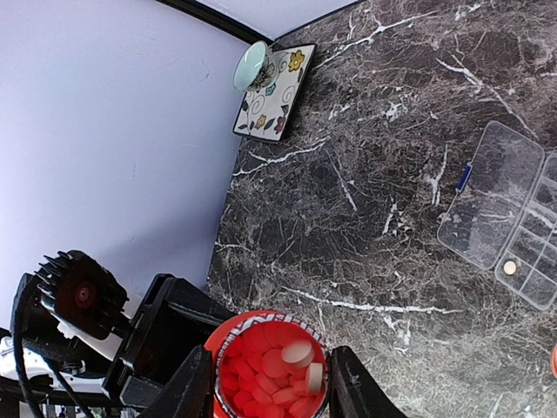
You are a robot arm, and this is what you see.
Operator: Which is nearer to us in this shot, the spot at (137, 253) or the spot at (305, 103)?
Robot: The spot at (305, 103)
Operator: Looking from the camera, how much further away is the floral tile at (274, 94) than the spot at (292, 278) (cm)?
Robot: Roughly 13.7 centimeters
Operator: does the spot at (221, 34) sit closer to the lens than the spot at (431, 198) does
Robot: No
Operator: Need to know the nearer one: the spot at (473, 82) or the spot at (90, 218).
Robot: The spot at (473, 82)
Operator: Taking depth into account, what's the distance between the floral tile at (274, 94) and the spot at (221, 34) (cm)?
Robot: Roughly 26.6 centimeters
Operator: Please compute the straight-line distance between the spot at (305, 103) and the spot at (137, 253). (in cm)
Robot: Roughly 48.6 centimeters
